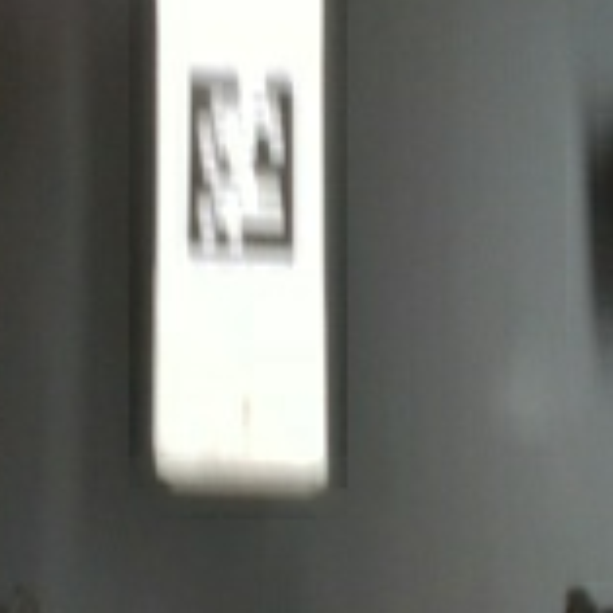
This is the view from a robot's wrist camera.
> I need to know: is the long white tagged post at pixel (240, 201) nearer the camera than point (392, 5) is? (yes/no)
yes
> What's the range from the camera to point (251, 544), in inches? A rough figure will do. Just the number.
5
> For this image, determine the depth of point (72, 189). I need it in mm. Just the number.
135
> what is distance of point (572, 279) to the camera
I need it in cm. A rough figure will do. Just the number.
15
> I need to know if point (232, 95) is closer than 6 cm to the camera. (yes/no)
no
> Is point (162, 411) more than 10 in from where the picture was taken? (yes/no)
no
